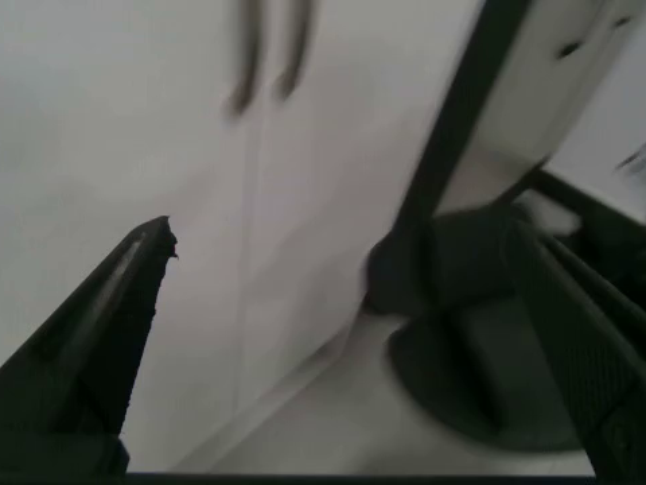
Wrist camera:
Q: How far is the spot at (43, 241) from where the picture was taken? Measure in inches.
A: ~7.2 inches
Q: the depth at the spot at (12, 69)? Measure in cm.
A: ~15.1 centimeters
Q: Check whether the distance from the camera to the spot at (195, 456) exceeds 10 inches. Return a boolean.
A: True
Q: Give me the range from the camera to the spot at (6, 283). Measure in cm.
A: ~17.7 centimeters
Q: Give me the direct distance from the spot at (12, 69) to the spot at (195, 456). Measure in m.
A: ~0.351 meters
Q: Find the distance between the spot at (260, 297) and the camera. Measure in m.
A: ~0.341 meters
